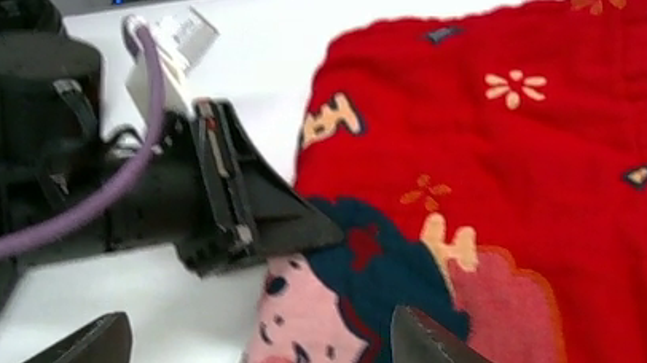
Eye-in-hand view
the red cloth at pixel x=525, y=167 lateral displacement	Right by 160 millimeters
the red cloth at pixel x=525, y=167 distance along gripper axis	209 millimeters
